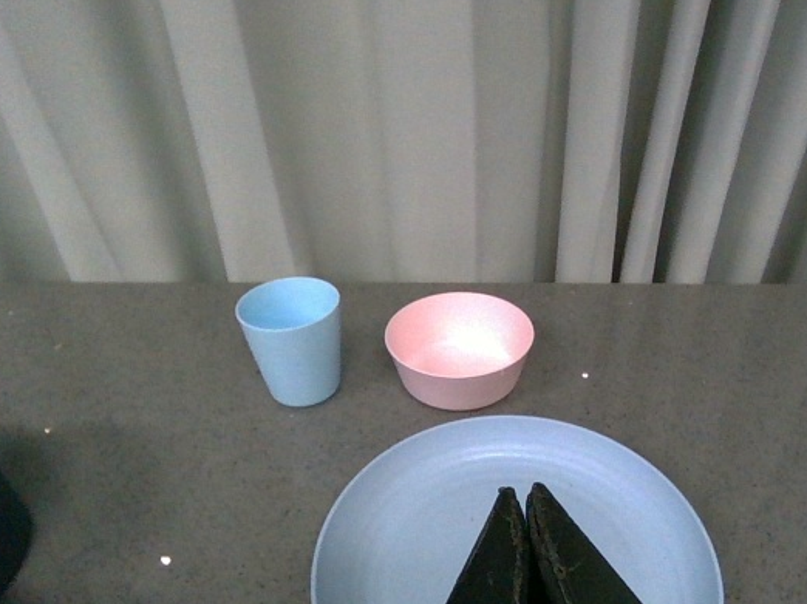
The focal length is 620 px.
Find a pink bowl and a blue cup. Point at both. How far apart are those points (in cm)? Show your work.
Pink bowl: pixel (459, 345), depth: about 54.5 cm
Blue cup: pixel (294, 303), depth: about 49.6 cm
Offset in the image plane: about 13.6 cm
Depth offset = 54.5 - 49.6 = 4.9 cm
Straight-line distance = sqrt(offset in the image plane^2 + depth offset^2) = sqrt(13.6^2 + 4.9^2) = 14.5 cm
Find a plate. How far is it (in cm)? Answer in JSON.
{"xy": [401, 530], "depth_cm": 38.4}
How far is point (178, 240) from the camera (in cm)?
65.6
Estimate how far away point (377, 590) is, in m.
0.351
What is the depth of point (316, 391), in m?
0.484
